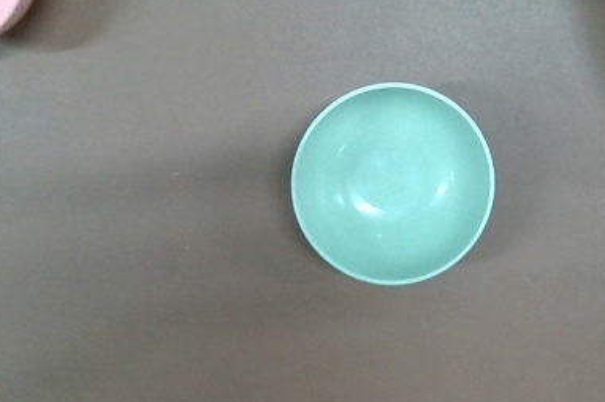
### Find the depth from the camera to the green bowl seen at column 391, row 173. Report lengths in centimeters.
44.9

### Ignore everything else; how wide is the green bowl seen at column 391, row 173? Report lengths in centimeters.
13.5

